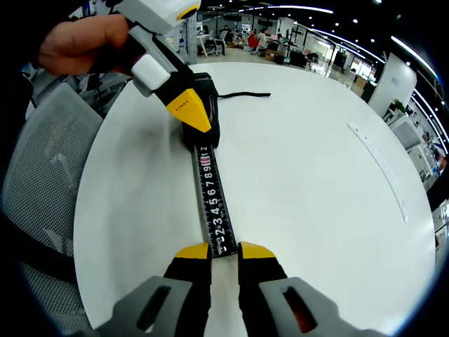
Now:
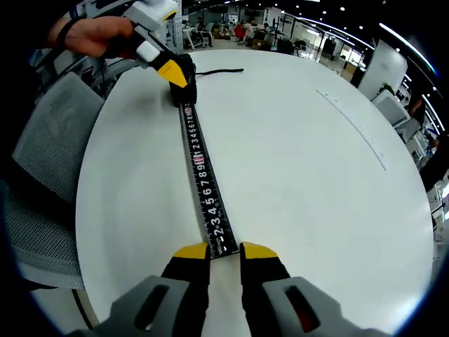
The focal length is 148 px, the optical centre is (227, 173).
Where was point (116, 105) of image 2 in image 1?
[114, 131]
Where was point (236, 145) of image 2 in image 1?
[270, 227]
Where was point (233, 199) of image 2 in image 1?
hidden
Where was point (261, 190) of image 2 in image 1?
hidden
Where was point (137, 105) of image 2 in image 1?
[138, 138]
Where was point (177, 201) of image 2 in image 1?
hidden
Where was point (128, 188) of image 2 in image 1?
[134, 272]
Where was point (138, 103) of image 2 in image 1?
[140, 134]
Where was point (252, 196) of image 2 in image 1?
hidden
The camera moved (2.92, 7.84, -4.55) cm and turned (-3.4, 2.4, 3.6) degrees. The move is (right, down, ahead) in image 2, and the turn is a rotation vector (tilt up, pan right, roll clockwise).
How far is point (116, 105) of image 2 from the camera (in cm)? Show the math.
Same point in image 1: (114, 131)
Lens distortion: too large to triangulate
Depth: about 24.4 cm
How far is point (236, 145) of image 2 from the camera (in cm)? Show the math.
Same point in image 1: (270, 227)
Lens distortion: too large to triangulate
Depth: about 18.7 cm
